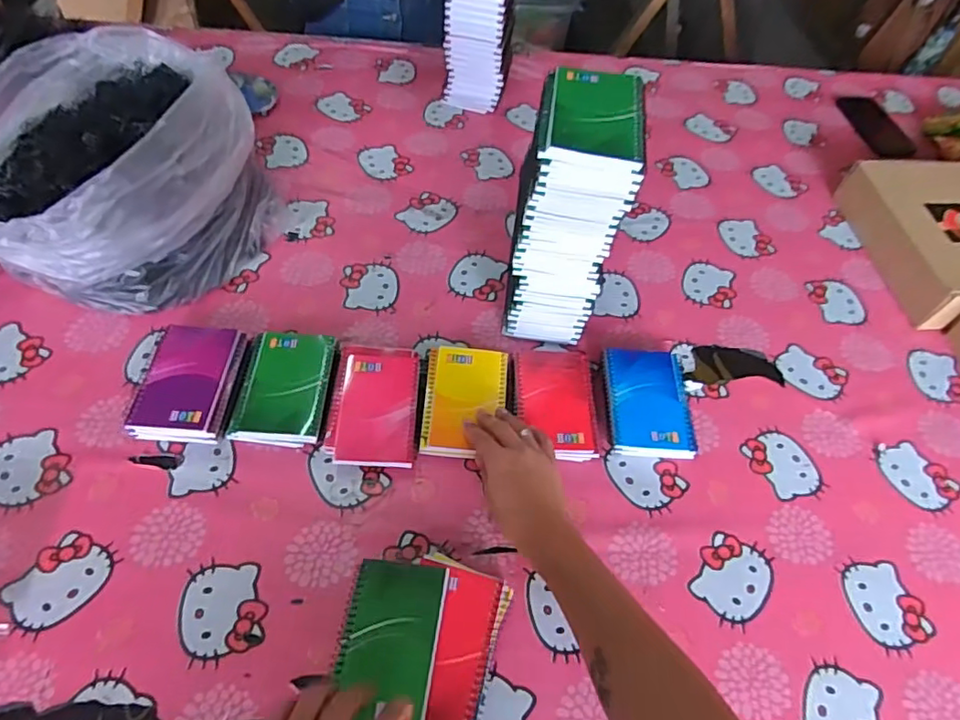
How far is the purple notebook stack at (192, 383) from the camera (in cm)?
62.5
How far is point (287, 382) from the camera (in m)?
0.639
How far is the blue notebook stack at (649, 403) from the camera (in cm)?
66.3
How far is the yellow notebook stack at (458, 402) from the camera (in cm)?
65.4
